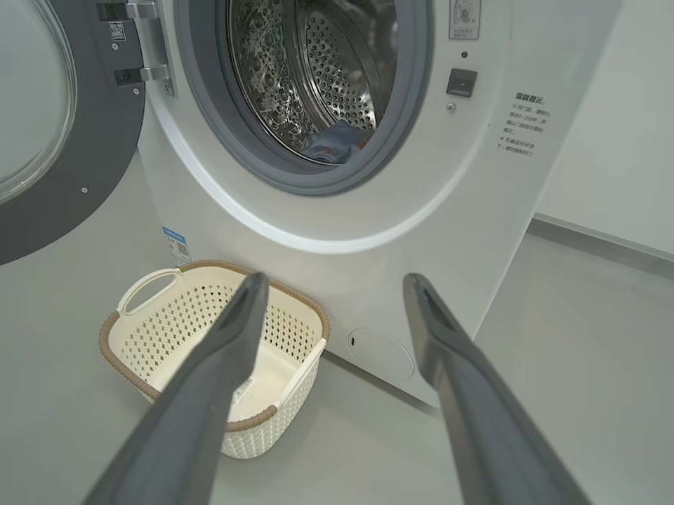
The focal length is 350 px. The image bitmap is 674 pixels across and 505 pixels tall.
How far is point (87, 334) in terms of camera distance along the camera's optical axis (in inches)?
21.97

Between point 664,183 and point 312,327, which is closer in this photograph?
point 312,327

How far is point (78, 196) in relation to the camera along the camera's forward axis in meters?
0.419

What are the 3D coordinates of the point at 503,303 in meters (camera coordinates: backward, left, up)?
(-0.703, -0.336, -0.102)

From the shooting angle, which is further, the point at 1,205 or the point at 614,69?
the point at 614,69

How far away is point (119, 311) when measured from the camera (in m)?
0.432

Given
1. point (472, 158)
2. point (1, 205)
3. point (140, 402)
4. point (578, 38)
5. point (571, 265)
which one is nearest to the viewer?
point (578, 38)

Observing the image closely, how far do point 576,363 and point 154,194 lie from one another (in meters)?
0.775

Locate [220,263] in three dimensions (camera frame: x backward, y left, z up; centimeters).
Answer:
(-52.0, 17.8, -1.5)

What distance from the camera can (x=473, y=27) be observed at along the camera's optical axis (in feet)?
0.885

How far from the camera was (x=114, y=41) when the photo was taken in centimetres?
38.1

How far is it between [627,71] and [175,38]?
77.9 cm

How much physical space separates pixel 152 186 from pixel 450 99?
48.0cm

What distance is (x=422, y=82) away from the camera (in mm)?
304

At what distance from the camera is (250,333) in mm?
87

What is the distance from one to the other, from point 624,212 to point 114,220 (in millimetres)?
1196

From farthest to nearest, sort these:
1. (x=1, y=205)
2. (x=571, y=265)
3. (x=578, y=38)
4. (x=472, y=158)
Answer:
(x=571, y=265)
(x=1, y=205)
(x=472, y=158)
(x=578, y=38)

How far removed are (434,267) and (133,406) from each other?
1.490 ft

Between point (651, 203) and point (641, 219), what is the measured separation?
0.037 metres

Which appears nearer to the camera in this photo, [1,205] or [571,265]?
[1,205]

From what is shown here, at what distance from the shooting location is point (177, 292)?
52.0 cm

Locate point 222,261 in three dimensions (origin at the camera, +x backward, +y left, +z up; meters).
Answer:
(-0.523, 0.175, -0.012)

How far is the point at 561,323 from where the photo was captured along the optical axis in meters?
0.669
